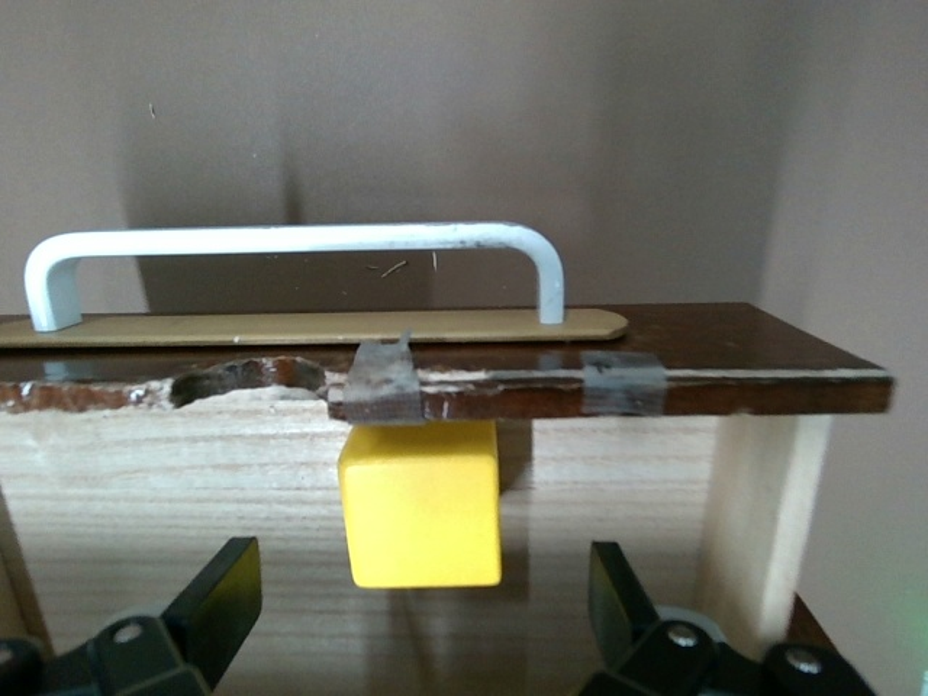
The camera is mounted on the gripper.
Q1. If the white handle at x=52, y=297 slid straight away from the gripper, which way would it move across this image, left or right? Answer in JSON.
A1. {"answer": "left"}

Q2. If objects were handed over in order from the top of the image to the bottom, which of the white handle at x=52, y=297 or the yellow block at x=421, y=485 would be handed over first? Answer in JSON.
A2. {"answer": "the white handle"}

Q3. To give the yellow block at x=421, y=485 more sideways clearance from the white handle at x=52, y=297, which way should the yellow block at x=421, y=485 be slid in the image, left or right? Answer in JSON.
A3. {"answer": "right"}

